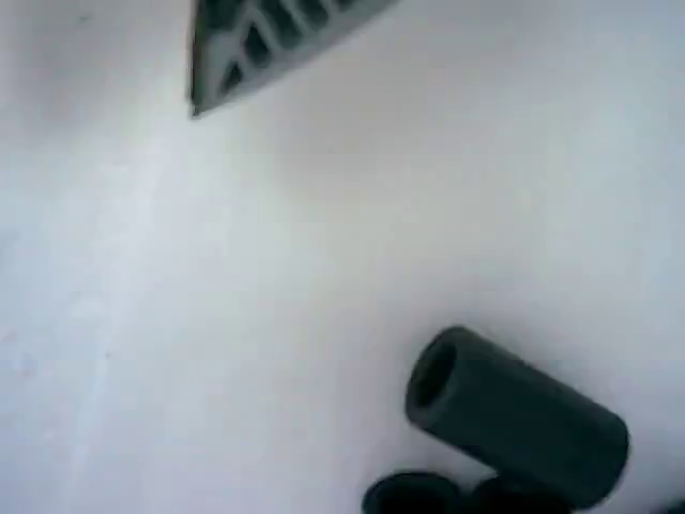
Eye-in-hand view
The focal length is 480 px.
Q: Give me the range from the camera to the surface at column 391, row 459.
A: 15.5 centimeters
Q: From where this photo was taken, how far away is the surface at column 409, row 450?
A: 15.6 centimeters
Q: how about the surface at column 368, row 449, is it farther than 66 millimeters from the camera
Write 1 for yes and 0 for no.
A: 1
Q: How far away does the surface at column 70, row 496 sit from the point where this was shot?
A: 15.0 centimeters
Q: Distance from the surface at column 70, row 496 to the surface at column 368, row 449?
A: 9.4 centimeters
